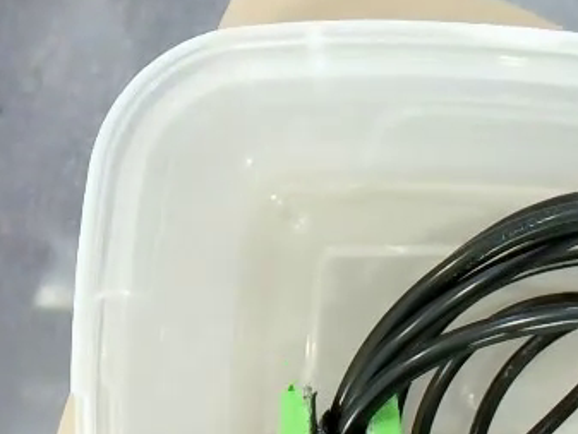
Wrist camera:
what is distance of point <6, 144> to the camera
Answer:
48.0 inches
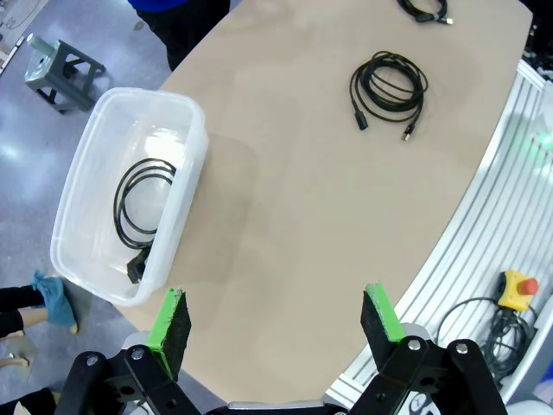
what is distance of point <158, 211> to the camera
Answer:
21.1 inches
